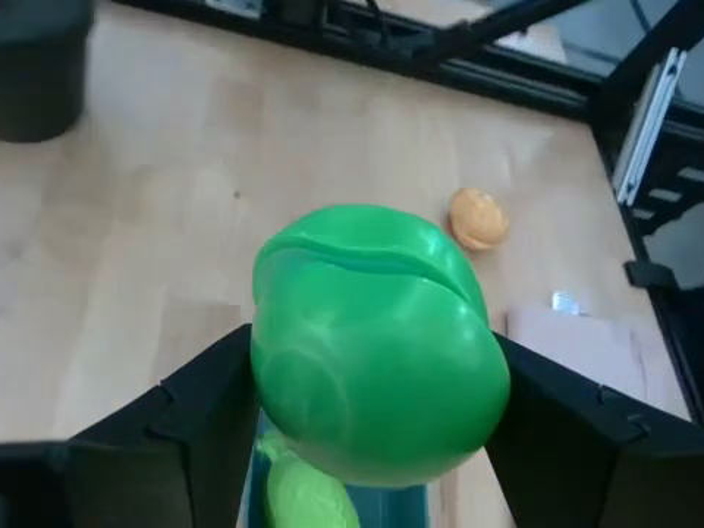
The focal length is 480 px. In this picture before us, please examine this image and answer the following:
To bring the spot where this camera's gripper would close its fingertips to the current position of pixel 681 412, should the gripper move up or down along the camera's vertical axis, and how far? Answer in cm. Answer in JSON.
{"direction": "down", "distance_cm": 9.2}

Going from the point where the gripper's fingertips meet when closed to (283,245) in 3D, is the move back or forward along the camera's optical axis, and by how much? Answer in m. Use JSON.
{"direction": "back", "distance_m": 0.024}

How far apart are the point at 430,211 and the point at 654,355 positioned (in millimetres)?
210

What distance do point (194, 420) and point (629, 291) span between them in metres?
0.46

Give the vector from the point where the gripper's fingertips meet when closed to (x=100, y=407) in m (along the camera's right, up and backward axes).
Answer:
(-0.145, -0.060, -0.147)

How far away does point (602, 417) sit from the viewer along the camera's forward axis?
67 millimetres

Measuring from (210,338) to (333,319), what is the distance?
9.56 inches

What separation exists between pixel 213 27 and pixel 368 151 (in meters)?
0.19

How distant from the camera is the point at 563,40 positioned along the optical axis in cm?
60.2

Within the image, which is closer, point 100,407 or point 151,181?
point 100,407

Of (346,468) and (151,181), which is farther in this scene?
(151,181)

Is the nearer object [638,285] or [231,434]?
[231,434]

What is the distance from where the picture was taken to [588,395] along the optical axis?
74mm

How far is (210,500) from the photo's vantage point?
6.9cm

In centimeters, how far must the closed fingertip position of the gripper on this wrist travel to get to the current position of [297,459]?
15.0

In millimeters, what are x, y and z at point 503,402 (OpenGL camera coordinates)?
(26, -24, -82)

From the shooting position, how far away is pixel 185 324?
0.29 m

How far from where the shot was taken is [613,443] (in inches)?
2.42

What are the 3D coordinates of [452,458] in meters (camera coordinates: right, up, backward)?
(0.016, -0.031, -0.077)

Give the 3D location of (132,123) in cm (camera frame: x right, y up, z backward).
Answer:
(-16.9, 10.8, -35.7)

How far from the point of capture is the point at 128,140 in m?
0.35

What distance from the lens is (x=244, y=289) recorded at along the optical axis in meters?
0.32

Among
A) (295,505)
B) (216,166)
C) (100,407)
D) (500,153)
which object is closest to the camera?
(295,505)

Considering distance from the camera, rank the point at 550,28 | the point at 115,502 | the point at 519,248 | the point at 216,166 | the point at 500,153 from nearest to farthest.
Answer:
the point at 115,502 → the point at 216,166 → the point at 519,248 → the point at 500,153 → the point at 550,28

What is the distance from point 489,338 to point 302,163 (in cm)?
33.3

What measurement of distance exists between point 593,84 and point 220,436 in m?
0.62

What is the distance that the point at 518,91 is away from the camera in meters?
0.52
